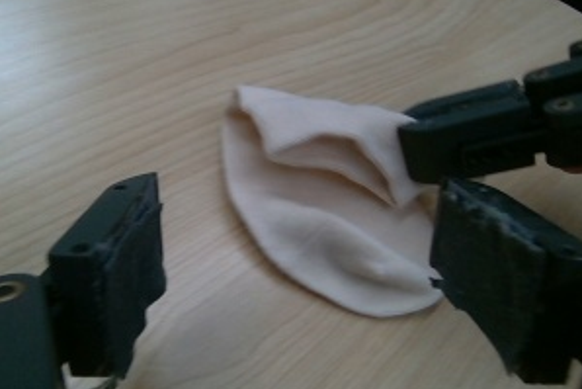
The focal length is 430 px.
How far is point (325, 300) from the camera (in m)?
0.15
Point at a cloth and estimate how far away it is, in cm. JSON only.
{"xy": [323, 192], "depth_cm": 17.2}
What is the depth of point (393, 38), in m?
0.28
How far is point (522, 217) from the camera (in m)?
0.08
